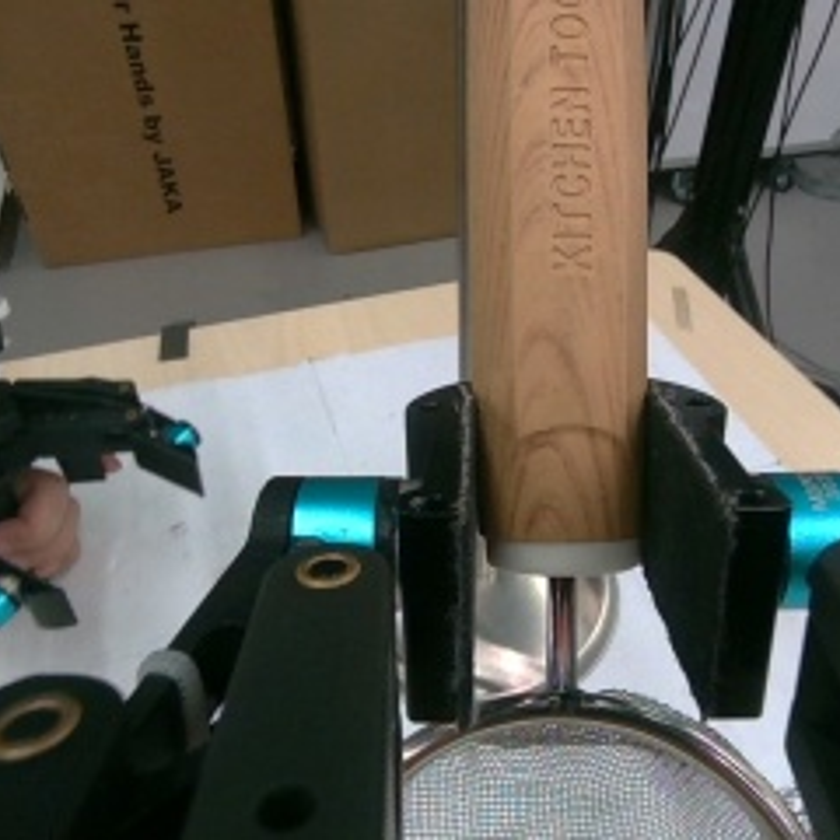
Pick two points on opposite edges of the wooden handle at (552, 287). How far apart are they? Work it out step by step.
Actual size ≈ 2.3 cm
Endpoints: (467, 287), (642, 287)
Apparent size = 642 - 467 = 175 px
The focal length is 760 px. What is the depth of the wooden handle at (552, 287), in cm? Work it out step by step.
Depth = focal length × actual size / apparent size = 760 × 2.3 / 175 = 10.0 cm
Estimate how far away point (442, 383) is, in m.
0.53
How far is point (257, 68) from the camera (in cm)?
171.3
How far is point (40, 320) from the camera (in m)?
1.71
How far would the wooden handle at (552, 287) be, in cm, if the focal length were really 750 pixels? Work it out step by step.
Depth = focal length × actual size / apparent size = 750 × 2.3 / 175 = 9.9 cm
